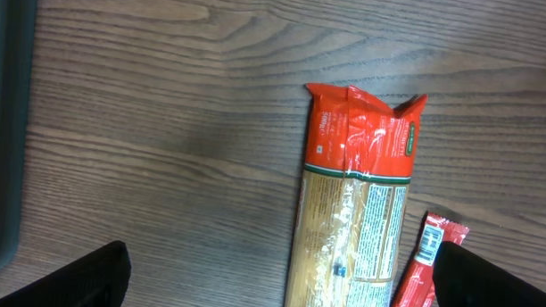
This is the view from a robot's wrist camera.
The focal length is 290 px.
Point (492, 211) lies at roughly 244 mm from the camera.
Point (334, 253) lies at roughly 220 mm from the camera.
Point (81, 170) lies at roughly 257 mm from the camera.
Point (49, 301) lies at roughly 67 mm from the camera.
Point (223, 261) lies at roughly 260 mm from the camera.
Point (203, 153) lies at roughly 250 mm from the camera.
